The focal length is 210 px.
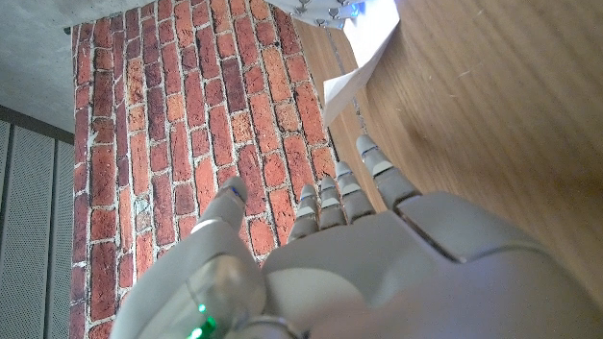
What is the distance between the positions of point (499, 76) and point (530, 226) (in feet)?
0.241

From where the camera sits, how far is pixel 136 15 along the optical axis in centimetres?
81.7

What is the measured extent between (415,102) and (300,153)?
43.1cm

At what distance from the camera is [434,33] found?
0.476 ft

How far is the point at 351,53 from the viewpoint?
297 millimetres

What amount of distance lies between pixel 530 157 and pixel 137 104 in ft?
3.014

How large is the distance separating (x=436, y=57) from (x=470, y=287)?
14.7 cm

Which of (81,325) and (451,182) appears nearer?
(451,182)

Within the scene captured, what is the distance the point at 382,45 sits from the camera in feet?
0.664

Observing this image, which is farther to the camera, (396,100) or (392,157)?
(392,157)

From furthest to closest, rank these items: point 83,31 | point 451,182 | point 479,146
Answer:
point 83,31 > point 451,182 > point 479,146

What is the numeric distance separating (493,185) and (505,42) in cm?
7.2

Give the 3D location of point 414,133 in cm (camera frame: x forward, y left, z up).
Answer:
(19.8, -10.2, 3.0)

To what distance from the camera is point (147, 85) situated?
28.38 inches

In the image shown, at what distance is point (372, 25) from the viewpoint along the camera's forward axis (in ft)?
0.715

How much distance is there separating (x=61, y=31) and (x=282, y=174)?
45.29 inches

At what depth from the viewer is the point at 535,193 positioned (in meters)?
0.109

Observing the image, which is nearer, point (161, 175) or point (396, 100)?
point (396, 100)

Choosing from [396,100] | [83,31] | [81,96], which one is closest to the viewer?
[396,100]

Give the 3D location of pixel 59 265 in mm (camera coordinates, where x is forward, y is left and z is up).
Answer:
(1088, 1287, -469)

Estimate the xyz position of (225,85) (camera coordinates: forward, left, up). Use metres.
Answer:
(0.681, 0.244, 0.245)

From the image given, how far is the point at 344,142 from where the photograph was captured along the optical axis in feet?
1.550

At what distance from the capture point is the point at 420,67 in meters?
0.167
